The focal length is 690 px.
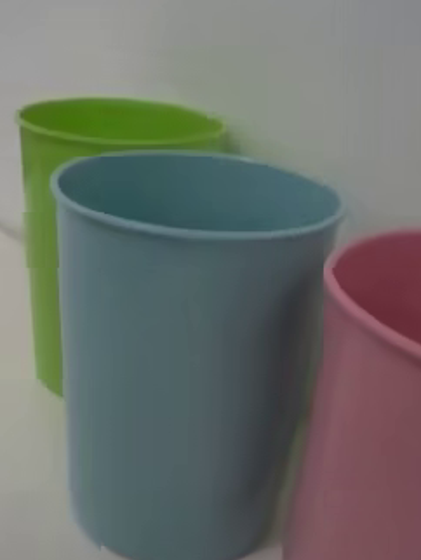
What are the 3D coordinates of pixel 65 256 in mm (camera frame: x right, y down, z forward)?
(-77, -12, 366)

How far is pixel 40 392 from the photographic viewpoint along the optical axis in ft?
1.905

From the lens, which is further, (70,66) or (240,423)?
(70,66)

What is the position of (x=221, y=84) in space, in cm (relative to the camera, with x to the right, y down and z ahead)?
(0.8, -15.5, 58.1)

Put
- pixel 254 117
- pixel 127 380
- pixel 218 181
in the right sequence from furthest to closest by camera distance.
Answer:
1. pixel 254 117
2. pixel 218 181
3. pixel 127 380

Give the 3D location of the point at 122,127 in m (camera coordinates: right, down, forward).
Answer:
(-0.078, -0.131, 0.624)

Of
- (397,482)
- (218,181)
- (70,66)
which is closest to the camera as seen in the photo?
(397,482)

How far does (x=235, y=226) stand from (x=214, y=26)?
193 mm

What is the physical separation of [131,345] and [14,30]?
1.887 ft

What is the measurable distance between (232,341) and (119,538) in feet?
0.523

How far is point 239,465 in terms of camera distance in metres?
0.383

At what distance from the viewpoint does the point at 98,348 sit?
36.2cm

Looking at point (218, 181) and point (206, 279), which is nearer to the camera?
point (206, 279)

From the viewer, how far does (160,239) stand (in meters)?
0.318

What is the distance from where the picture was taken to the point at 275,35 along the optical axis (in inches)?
20.95

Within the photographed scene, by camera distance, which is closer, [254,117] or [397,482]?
[397,482]

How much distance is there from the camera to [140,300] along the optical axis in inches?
13.23

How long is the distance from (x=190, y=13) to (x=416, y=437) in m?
0.451

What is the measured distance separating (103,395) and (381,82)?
27.5cm

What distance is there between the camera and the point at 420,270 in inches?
13.95

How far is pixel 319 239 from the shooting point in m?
0.344

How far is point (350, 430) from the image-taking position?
26.6 centimetres

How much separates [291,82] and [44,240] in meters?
0.217
